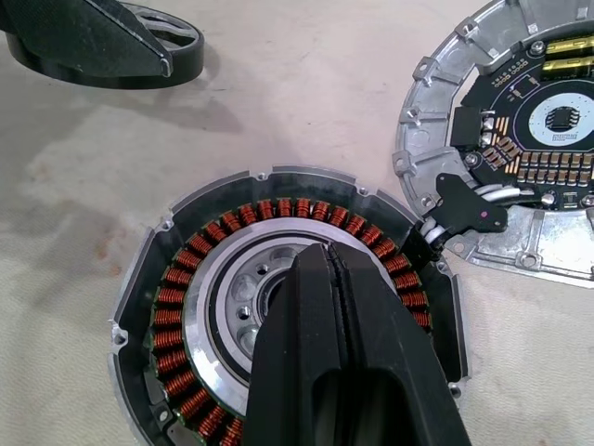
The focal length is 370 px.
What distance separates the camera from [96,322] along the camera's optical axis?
12.5cm

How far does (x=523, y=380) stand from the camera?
12.1cm

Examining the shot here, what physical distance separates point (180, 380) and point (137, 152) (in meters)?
0.110

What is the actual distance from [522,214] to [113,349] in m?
0.116

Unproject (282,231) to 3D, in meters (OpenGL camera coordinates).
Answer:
(-0.003, -0.003, -0.120)

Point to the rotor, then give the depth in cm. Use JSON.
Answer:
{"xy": [243, 306], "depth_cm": 10.8}

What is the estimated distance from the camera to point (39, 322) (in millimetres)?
123

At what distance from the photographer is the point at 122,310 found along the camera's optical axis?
98mm

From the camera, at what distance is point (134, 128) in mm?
175

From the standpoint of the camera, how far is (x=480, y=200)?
10.9 centimetres

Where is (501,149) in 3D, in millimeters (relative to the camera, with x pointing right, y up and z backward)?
(65, 23, -113)

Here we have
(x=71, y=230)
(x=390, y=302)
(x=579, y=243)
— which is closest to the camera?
(x=390, y=302)

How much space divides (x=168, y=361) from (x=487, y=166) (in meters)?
0.110

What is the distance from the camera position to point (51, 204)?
0.149m

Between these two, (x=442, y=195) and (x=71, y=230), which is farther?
(x=71, y=230)

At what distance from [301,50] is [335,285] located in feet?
0.607

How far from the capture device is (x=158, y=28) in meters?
0.194

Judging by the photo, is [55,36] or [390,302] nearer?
[390,302]
